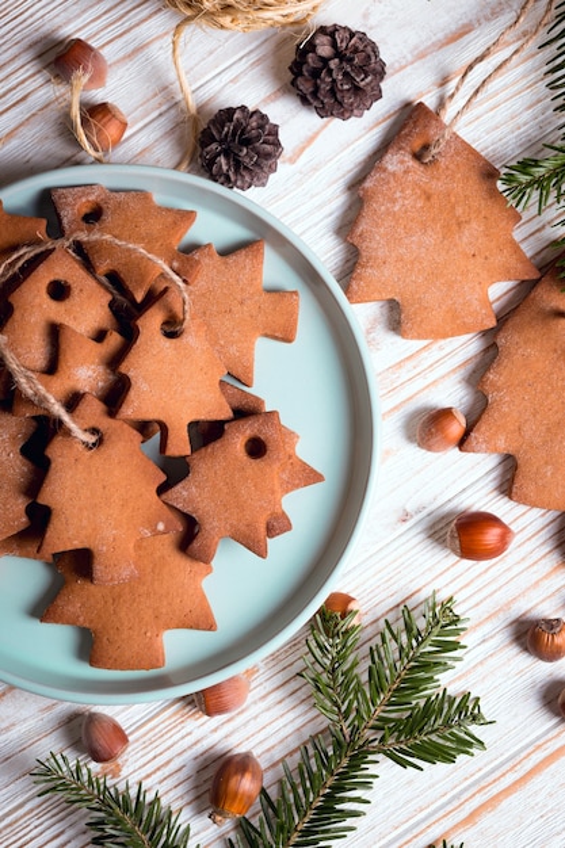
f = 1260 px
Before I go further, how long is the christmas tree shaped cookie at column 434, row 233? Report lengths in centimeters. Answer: 7.4 cm
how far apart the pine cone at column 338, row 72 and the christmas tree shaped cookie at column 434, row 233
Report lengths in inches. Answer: 2.3 in
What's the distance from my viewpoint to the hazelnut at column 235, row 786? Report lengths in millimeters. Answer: 407 mm
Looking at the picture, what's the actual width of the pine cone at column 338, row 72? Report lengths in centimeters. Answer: 2.8 cm
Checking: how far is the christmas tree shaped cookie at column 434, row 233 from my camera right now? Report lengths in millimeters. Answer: 400 mm
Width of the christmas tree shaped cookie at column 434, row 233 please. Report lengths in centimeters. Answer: 5.3 cm
